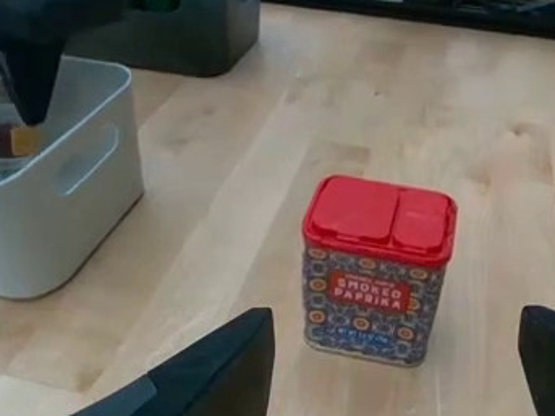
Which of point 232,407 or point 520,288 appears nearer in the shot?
point 232,407

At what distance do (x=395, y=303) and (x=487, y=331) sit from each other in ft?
0.25

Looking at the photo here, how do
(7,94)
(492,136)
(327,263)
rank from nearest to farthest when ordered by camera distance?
(327,263), (7,94), (492,136)

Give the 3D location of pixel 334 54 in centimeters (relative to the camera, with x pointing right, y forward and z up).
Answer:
(6.0, 55.1, 15.8)

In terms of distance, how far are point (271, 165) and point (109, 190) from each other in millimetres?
120

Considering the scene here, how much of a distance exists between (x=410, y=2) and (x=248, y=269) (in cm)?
44.3

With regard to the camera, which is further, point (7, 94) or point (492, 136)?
point (492, 136)

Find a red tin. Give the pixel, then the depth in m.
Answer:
(376, 269), 0.223 m

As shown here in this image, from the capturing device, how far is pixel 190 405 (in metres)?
0.07

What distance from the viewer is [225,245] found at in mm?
334

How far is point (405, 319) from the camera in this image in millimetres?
237

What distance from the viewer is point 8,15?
0.25 metres

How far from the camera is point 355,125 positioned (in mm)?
442

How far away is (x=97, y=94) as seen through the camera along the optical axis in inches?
14.04

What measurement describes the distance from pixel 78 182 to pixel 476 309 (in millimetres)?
235

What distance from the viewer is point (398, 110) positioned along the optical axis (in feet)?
1.51

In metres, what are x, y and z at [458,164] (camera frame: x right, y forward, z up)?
(0.140, 0.393, 0.034)

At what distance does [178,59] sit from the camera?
506 millimetres
